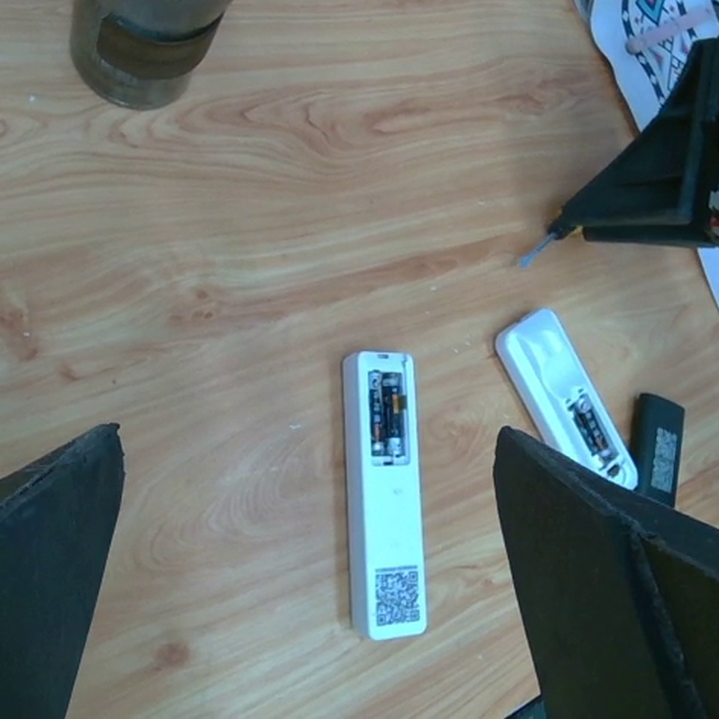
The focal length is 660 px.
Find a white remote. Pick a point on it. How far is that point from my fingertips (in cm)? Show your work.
Where the fingertips would meet: pixel (306, 437), depth ≈ 14.9 cm
White remote: pixel (383, 471), depth ≈ 34.6 cm
Ahead = object depth - fingertip depth = 34.6 - 14.9 = 19.7 cm
Right of the fingertips ≈ 3.9 cm
Down from the fingertips ≈ 4.1 cm
Straight-line distance = sqrt(ahead^2 + right^2 + down^2) = sqrt(19.7^2 + 3.9^2 + 4.1^2) = 20.5 cm
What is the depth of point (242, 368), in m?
0.35
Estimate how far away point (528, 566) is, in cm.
12.5
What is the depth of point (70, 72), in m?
0.34
